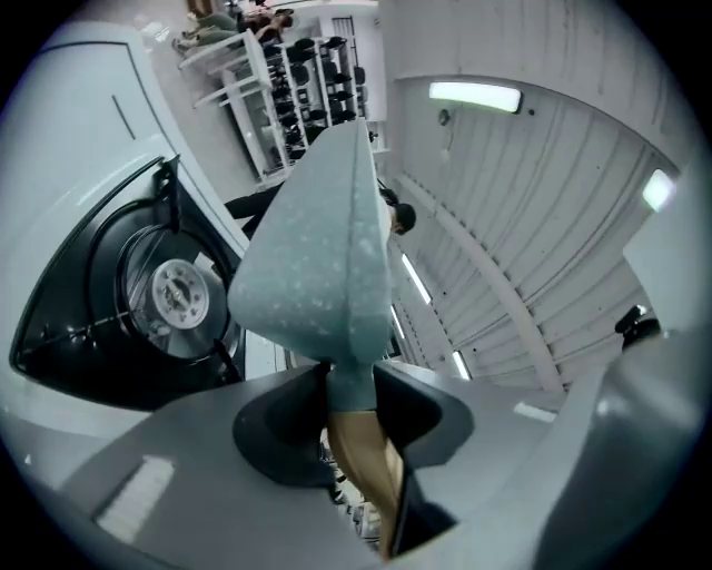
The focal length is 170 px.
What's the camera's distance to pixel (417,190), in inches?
114.5 in
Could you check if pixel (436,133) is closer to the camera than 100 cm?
No
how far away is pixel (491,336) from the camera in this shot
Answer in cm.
209.5 cm
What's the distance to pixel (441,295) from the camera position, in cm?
329.5 cm
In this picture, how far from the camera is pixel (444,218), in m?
2.362 m
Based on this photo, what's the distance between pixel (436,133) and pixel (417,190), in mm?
1115 mm
